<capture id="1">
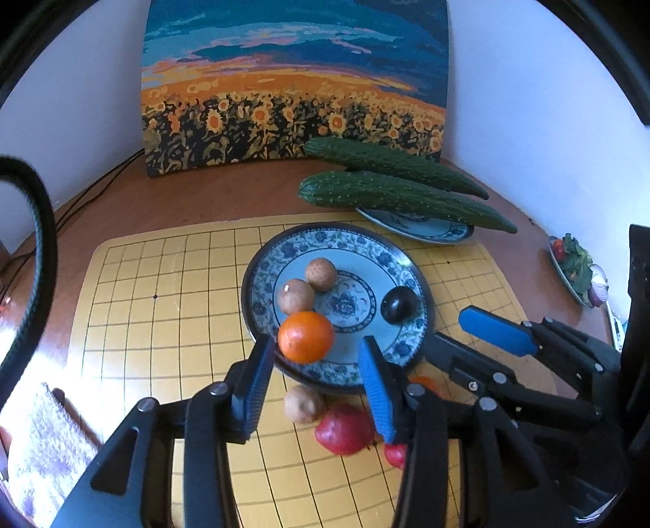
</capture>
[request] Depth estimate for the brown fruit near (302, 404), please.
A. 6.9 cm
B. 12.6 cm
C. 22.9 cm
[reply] B. 12.6 cm
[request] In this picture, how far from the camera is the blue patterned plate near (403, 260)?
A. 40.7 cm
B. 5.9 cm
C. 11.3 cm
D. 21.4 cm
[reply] D. 21.4 cm
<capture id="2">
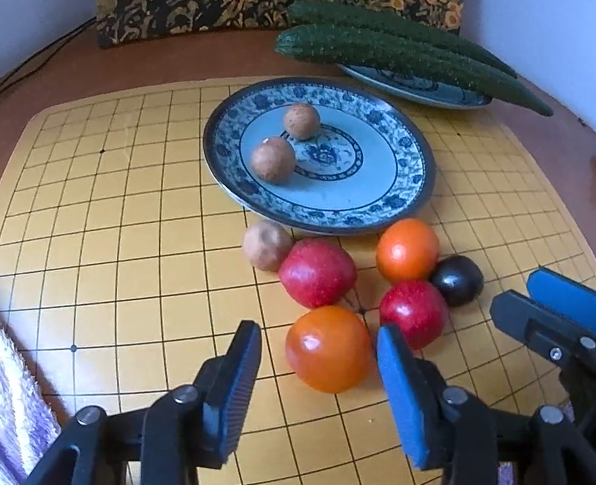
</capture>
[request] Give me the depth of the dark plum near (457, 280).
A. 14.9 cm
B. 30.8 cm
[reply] A. 14.9 cm
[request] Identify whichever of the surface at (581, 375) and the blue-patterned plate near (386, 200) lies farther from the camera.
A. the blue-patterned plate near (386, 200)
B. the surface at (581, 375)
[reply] A. the blue-patterned plate near (386, 200)
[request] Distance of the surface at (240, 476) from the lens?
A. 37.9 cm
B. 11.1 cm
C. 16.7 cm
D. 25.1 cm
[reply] B. 11.1 cm
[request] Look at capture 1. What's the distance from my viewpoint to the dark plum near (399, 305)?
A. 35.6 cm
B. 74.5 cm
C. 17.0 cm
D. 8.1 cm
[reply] C. 17.0 cm
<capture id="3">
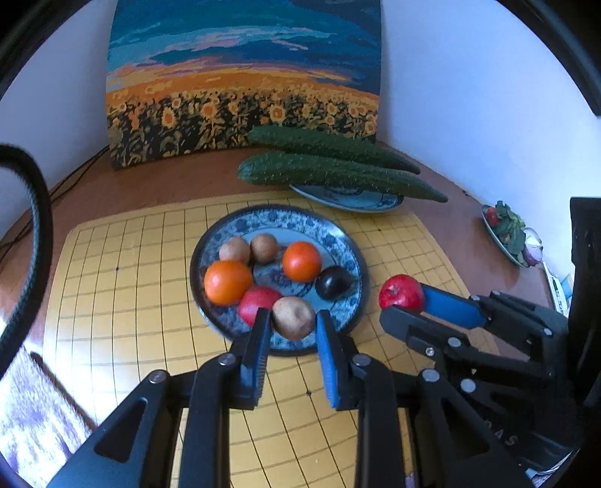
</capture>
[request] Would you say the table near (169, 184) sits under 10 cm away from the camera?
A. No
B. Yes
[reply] A. No
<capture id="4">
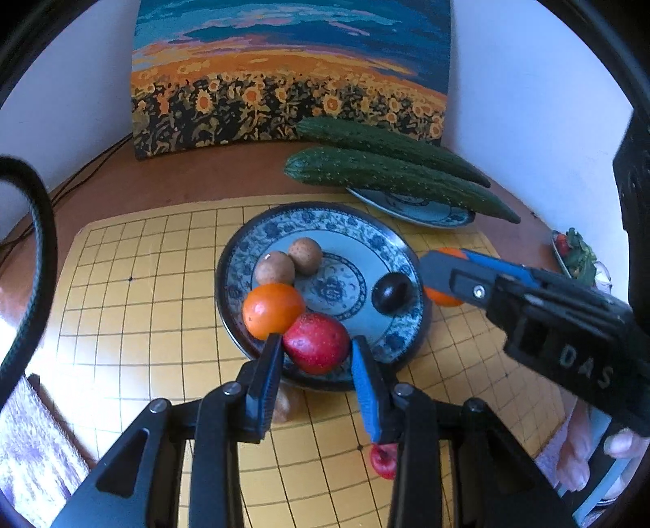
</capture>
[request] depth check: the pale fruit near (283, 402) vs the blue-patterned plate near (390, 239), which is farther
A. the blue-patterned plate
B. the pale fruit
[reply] A. the blue-patterned plate
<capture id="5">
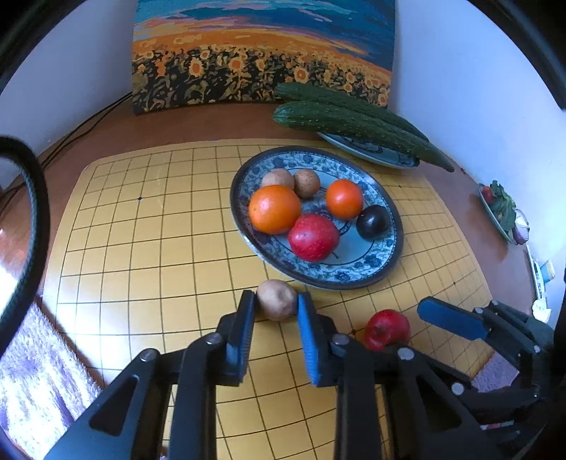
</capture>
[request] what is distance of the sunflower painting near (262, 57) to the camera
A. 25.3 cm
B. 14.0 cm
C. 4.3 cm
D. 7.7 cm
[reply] A. 25.3 cm
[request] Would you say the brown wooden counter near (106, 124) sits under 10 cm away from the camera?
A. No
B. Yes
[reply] A. No
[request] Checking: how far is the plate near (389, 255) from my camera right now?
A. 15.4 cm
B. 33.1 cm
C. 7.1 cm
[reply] A. 15.4 cm
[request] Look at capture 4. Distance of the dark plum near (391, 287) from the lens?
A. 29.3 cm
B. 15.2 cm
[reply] B. 15.2 cm
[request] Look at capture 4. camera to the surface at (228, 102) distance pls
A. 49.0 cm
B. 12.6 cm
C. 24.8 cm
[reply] C. 24.8 cm
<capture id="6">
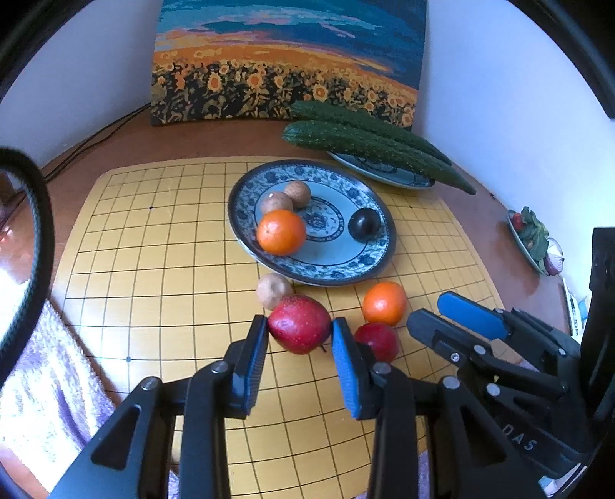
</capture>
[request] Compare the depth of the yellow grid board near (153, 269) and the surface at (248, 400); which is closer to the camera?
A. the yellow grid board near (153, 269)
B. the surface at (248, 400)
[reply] B. the surface at (248, 400)
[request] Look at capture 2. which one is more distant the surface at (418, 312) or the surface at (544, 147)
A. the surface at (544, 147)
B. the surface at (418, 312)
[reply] A. the surface at (544, 147)
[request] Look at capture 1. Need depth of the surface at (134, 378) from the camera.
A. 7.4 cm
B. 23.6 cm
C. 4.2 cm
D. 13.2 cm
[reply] D. 13.2 cm
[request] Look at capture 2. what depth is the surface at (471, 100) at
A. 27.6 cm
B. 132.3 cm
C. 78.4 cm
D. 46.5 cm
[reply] A. 27.6 cm
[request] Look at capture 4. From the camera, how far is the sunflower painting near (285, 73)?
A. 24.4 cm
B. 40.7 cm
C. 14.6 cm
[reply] A. 24.4 cm
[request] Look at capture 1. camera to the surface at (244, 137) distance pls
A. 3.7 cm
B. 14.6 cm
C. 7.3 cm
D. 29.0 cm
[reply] D. 29.0 cm
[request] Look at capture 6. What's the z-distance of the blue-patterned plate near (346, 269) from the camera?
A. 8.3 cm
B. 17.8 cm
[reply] B. 17.8 cm
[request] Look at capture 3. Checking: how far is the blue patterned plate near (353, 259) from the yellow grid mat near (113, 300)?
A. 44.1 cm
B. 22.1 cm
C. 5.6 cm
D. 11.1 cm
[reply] B. 22.1 cm
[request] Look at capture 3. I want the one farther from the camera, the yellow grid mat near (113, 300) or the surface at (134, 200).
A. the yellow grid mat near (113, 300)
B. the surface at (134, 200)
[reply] B. the surface at (134, 200)
